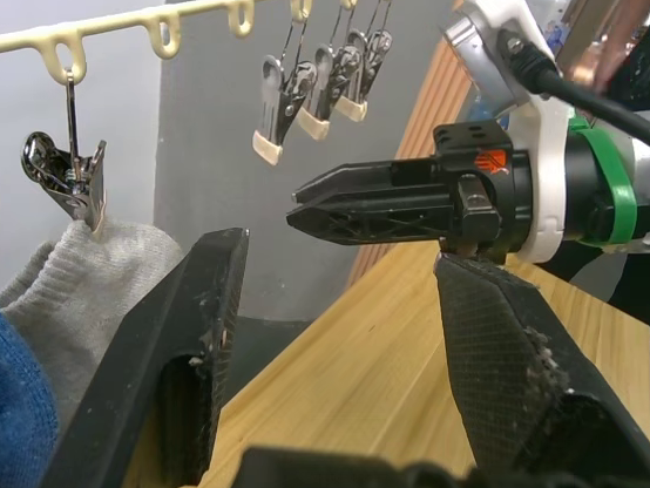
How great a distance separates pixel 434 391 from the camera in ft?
1.346

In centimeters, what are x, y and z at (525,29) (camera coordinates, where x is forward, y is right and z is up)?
(15.9, 6.8, 7.3)

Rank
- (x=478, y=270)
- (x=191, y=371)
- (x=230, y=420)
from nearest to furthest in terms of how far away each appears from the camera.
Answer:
(x=191, y=371) < (x=478, y=270) < (x=230, y=420)

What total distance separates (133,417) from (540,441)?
0.054 meters

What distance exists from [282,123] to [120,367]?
0.140m

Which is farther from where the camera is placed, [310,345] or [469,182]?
[310,345]

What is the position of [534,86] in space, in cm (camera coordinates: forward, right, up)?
(15.6, 7.0, 5.3)

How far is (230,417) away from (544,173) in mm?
281

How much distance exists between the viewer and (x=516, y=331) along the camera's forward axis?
0.071 metres

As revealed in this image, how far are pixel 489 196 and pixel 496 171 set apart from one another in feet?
0.035

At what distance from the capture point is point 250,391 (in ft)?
1.235

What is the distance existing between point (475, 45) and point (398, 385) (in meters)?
0.313

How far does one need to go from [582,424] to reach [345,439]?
321 mm

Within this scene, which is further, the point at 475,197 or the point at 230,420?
the point at 230,420

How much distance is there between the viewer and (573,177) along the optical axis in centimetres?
19.0

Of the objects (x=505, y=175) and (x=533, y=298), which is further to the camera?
(x=505, y=175)

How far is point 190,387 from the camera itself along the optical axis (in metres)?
0.062

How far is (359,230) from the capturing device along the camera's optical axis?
0.641 feet

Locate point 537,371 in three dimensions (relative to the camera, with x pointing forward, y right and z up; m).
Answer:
(0.067, 0.030, -0.018)

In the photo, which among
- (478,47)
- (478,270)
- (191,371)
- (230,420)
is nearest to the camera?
(191,371)

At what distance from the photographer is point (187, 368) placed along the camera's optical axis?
6.2cm

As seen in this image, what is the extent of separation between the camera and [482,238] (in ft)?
0.611

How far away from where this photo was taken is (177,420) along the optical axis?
0.064m
